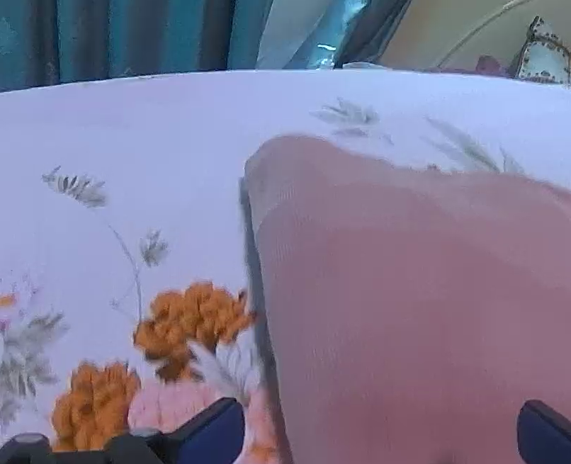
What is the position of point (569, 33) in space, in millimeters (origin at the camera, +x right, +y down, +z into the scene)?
(832, -633, 1364)

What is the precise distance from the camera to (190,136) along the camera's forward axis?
1.328 feet

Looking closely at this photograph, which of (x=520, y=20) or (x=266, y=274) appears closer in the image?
(x=266, y=274)

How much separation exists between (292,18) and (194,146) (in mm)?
1021

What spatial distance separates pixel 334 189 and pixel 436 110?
26.5 cm

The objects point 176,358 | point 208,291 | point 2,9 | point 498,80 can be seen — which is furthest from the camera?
point 2,9

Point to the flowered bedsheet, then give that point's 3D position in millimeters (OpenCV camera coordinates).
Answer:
(6, 227), at (-176, -7, 299)

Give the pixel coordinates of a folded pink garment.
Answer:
(467, 312)

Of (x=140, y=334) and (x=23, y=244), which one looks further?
(x=23, y=244)

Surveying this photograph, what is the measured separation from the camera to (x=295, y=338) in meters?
0.220

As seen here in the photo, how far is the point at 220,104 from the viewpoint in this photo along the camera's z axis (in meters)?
0.453

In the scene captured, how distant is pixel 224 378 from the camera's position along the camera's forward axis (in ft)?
0.753

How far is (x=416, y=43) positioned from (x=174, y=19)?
63.7cm

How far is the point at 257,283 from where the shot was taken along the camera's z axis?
0.922 ft

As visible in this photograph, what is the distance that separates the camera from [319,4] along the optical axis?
128.7 cm

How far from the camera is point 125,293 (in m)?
0.265

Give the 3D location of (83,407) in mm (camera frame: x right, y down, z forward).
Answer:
(-90, 72, 209)

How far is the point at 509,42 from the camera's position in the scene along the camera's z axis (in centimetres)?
136.8

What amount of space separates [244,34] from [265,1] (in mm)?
93
